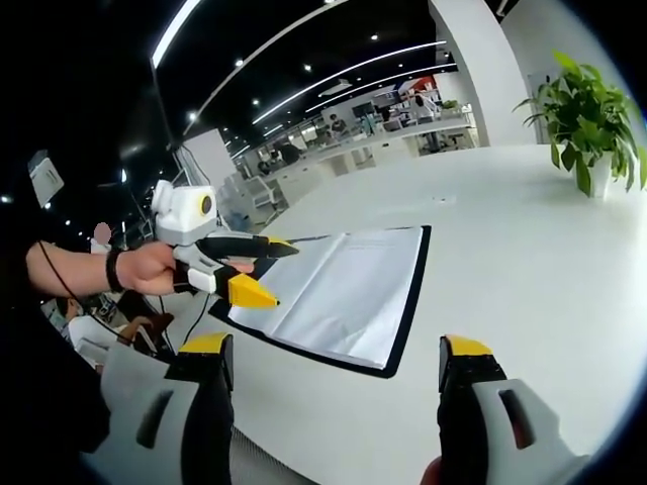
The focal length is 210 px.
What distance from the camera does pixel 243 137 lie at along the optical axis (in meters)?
4.428

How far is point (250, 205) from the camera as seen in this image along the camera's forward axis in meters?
3.577

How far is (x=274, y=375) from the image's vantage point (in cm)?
25.8

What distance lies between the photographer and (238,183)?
350.5 centimetres

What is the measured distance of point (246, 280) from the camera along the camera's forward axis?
19.2cm

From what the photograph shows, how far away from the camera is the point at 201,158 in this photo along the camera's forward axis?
3675 millimetres

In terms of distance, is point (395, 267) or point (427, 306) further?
point (395, 267)

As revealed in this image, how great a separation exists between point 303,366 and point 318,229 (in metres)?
0.435

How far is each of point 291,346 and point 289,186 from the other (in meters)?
2.905

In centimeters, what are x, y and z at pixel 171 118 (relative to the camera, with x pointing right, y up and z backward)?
(-302.9, 243.2, -262.1)

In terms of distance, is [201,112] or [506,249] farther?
[201,112]

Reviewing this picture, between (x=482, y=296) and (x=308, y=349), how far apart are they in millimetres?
249

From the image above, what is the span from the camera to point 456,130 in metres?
3.048

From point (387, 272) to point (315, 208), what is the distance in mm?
544

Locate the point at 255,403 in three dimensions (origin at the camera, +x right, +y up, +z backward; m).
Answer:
(-0.104, -0.214, -0.221)

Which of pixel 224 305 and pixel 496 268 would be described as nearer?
pixel 496 268

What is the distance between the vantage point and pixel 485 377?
0.073 m
